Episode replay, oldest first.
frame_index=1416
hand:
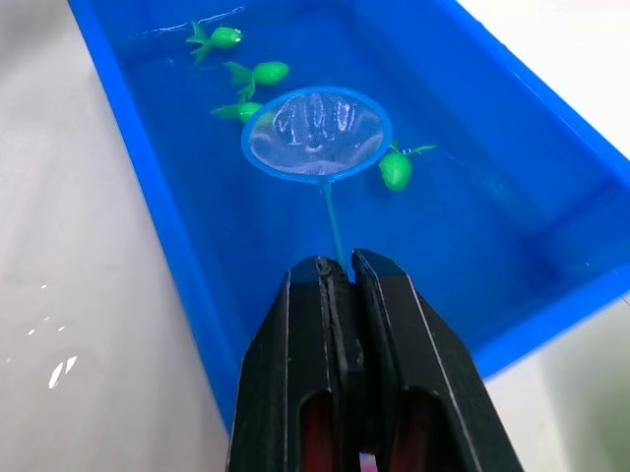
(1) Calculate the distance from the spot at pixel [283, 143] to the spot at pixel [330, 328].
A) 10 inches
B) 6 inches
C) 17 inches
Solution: B) 6 inches
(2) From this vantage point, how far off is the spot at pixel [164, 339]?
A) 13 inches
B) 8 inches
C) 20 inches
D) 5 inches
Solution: B) 8 inches
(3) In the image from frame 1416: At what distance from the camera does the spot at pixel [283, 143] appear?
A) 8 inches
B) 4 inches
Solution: A) 8 inches
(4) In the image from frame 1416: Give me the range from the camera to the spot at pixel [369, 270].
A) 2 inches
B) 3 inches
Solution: B) 3 inches
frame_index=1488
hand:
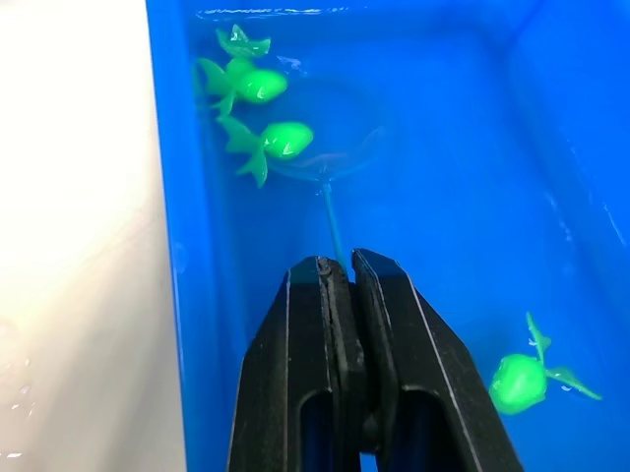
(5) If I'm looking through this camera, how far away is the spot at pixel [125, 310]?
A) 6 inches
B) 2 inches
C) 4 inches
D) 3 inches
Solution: A) 6 inches
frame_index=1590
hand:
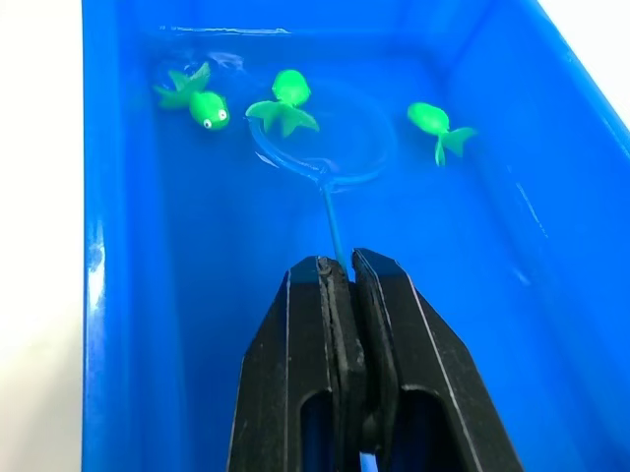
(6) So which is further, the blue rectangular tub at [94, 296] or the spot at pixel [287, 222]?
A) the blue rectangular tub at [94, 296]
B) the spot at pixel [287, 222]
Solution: B) the spot at pixel [287, 222]
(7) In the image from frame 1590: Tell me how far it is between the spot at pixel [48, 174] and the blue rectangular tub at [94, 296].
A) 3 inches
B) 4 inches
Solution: B) 4 inches
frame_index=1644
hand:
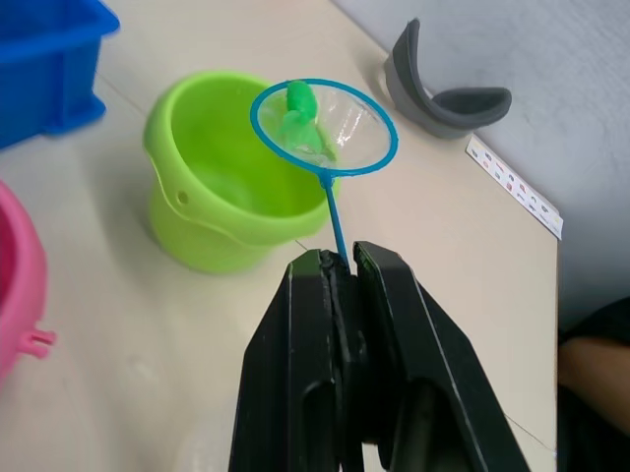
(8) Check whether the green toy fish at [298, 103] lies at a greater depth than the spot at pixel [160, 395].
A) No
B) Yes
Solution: A) No
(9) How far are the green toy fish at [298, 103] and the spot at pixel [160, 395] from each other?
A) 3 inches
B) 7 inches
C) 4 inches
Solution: B) 7 inches
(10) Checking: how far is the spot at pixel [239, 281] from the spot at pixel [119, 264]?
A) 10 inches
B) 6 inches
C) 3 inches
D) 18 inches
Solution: C) 3 inches
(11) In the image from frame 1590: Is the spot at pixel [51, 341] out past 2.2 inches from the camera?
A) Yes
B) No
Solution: A) Yes
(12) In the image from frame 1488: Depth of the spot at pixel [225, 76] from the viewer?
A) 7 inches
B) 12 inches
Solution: A) 7 inches
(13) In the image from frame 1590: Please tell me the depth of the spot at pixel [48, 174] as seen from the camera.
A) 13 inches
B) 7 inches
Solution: B) 7 inches
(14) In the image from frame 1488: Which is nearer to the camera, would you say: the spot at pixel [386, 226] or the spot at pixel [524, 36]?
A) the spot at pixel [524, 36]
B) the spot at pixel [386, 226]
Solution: B) the spot at pixel [386, 226]
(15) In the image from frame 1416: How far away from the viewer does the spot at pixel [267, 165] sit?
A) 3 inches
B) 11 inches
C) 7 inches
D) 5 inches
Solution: C) 7 inches
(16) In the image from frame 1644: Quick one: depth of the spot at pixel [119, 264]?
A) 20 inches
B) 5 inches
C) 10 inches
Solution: C) 10 inches
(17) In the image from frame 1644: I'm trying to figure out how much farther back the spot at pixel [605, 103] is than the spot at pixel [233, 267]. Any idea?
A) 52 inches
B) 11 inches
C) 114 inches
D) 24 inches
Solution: B) 11 inches
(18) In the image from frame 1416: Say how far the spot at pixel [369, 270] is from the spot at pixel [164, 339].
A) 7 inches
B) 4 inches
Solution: A) 7 inches
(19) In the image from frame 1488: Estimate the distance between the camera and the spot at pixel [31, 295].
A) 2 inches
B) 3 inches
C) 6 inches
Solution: C) 6 inches
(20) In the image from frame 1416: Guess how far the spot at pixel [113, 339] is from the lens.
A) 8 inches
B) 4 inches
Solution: A) 8 inches
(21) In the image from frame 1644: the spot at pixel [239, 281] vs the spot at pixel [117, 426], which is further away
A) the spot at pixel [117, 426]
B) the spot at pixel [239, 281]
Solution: B) the spot at pixel [239, 281]
